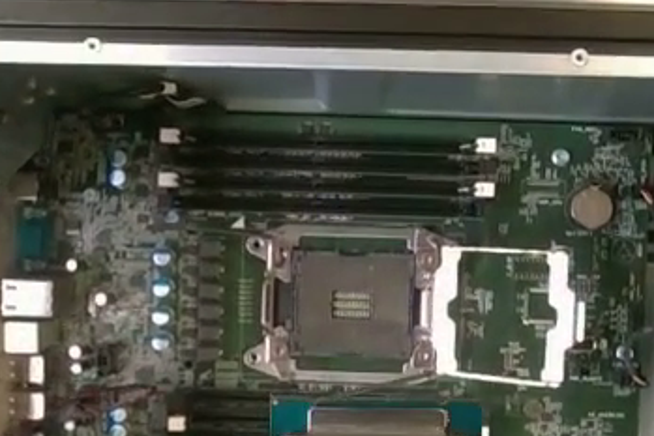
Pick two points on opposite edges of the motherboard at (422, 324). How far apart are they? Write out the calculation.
True span ≈ 28.6 cm
Endpoints: (59, 324), (641, 324)
Apparent span = 641 − 59 = 582 px
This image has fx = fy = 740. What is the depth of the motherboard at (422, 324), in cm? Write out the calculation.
Depth = focal length × true span ÷ apparent span = 740 × 28.6 ÷ 582 = 36.4 cm
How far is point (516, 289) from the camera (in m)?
0.36
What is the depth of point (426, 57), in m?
0.21
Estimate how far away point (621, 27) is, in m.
0.21
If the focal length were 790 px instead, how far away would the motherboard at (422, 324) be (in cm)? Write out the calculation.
Depth = focal length × true span ÷ apparent span = 790 × 28.6 ÷ 582 = 38.8 cm
